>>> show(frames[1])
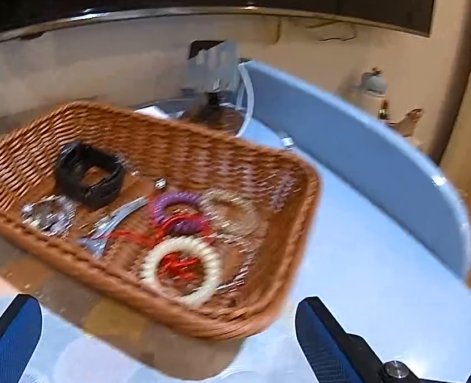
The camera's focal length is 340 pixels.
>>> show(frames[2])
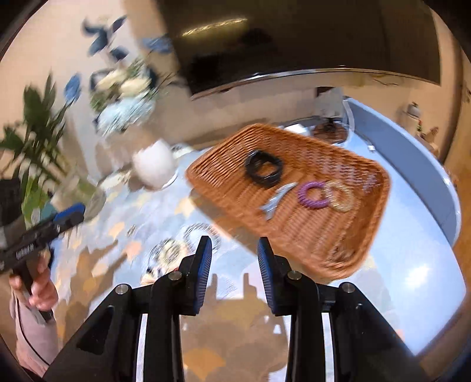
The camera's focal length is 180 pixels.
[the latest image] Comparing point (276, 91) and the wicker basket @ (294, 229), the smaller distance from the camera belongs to the wicker basket @ (294, 229).
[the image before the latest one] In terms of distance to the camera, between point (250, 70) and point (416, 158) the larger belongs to point (250, 70).
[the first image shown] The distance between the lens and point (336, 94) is 80.3 centimeters.
